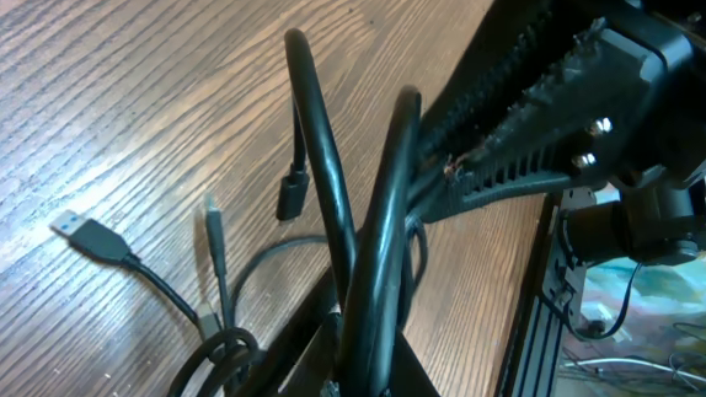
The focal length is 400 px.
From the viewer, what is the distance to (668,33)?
0.348ft

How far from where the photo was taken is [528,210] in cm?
47.7

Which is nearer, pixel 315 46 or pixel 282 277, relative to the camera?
pixel 282 277

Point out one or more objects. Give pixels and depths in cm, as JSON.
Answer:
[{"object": "USB plug", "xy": [85, 232], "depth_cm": 22.6}, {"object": "black frame rail", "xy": [550, 304], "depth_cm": 41.5}]

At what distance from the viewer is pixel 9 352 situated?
0.199 metres

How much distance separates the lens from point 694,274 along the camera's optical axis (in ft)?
3.748

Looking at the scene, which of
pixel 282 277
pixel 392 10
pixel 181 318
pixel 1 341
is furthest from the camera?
pixel 392 10

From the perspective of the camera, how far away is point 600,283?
1342mm

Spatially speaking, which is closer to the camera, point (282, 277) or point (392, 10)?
point (282, 277)

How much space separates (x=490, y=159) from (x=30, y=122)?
24.7cm

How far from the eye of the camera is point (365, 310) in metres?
0.068

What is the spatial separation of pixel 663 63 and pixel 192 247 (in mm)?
250

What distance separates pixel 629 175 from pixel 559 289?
0.328m

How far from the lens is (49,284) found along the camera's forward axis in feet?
0.700

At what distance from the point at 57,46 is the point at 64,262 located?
0.428ft

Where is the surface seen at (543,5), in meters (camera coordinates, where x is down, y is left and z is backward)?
(-0.062, -0.061, -0.124)

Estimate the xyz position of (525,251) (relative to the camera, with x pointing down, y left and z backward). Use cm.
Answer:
(6.1, -20.0, -45.5)

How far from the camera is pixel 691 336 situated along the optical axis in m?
1.235
